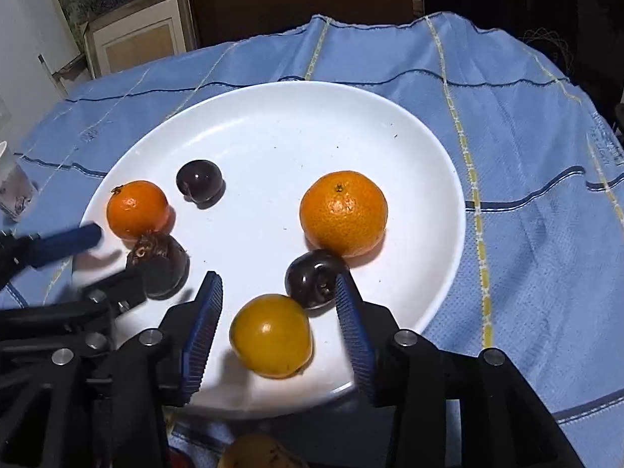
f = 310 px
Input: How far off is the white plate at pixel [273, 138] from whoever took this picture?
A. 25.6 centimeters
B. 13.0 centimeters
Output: A.
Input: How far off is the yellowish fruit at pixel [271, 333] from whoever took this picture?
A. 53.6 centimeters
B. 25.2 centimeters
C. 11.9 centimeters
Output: C.
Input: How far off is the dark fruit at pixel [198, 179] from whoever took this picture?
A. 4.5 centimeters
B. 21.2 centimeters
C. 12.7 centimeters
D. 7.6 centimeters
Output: B.
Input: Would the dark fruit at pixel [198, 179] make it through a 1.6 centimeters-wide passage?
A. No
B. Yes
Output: A.
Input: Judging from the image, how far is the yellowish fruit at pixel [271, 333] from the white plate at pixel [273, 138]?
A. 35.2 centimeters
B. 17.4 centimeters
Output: B.
